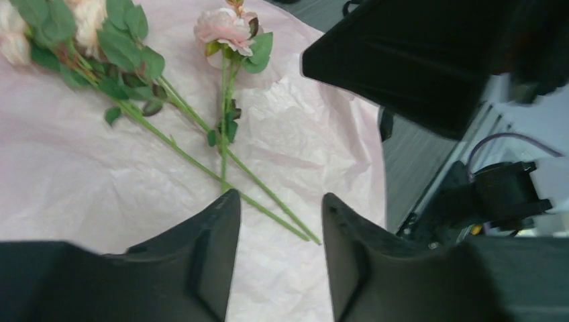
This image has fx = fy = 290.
(1) Is it false that the bouquet sits right of the photo's centre?
Solution: yes
(2) From the wrist camera's view, if the gripper slides left, is it moving away from or toward the bloom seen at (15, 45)?
Solution: toward
